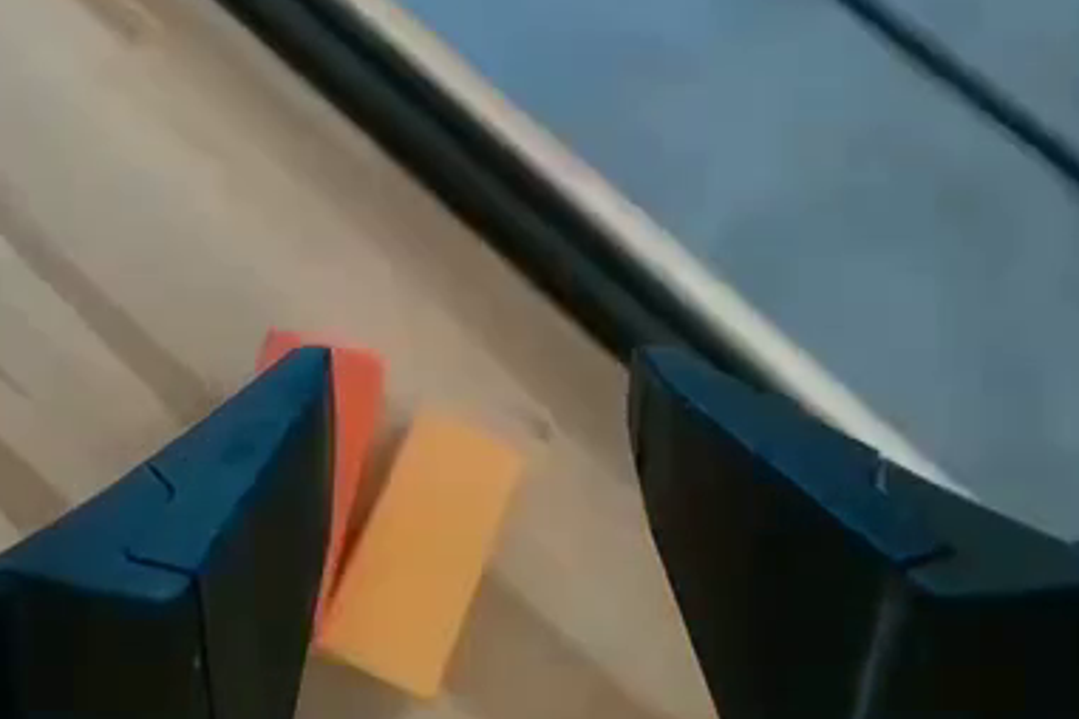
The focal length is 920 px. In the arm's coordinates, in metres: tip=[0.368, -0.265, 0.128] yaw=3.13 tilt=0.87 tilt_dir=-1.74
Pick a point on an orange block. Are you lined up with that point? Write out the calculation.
Orange block: pixel (420, 536)
Spot straight below the gripper: (365, 546)
Error right in the picture ≈ 0.013 m
Error up in the picture ≈ 0.003 m
Picture right, in the arm's axes = (cos(yaw), sin(yaw)) = (cos(3.13), sin(3.13)) = (-1.000, 0.012)
Picture up, in the arm's axes = (-sin(yaw), cos(yaw)) = (-0.012, -1.000)
Move = error right · picture right + error up · picture up = 0.013 · (-1.000, 0.012) + 0.003 · (-0.012, -1.000) = (-0.013, -0.003) m
New position = tip + move = (0.368, -0.265) + (-0.013, -0.003) = (0.355, -0.268) m
Distance to move = √((-0.013)² + (-0.003)²) = 0.013 m
Lined up (within 0.02 m)? 0.013 < 0.02, so yes
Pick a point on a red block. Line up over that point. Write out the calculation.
Red block: pixel (358, 403)
Spot straight below the gripper: (365, 546)
Error right in the picture ≈ -0.004 m
Error up in the picture ≈ 0.030 m
Picture right, in the arm's axes = (cos(yaw), sin(yaw)) = (cos(3.13), sin(3.13)) = (-1.000, 0.012)
Picture up, in the arm's axes = (-sin(yaw), cos(yaw)) = (-0.012, -1.000)
Move = error right · picture right + error up · picture up = -0.004 · (-1.000, 0.012) + 0.030 · (-0.012, -1.000) = (0.004, -0.030) m
New position = tip + move = (0.368, -0.265) + (0.004, -0.030) = (0.372, -0.295) m
Distance to move = √(0.004² + (-0.030)²) = 0.030 m
Lined up already (within 0.02 m)? 0.030 ≥ 0.02, so no
